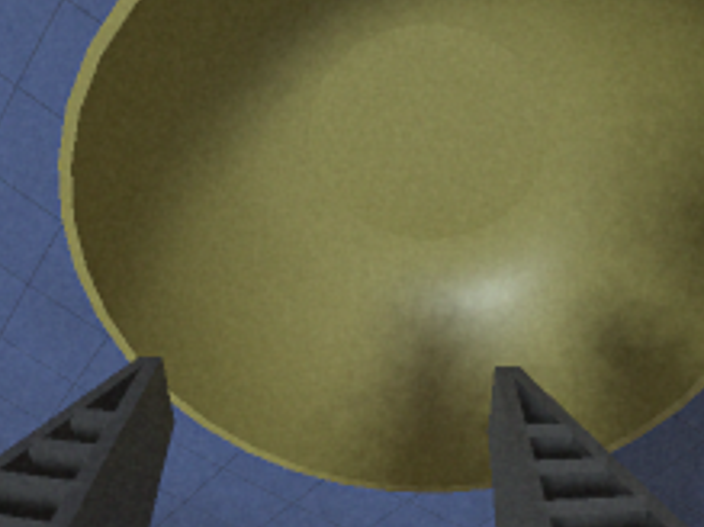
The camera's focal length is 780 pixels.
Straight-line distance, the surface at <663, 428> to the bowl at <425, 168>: 5.6 in.
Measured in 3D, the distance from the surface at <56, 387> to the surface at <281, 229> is 5.0 in.
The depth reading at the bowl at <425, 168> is 8.2 in.
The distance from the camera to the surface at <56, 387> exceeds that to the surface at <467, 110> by 3.4 in.
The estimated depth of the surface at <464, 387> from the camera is 8.6 in.
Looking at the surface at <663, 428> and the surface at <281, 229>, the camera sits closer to the surface at <281, 229>.
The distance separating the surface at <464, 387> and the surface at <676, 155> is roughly 3.4 in.
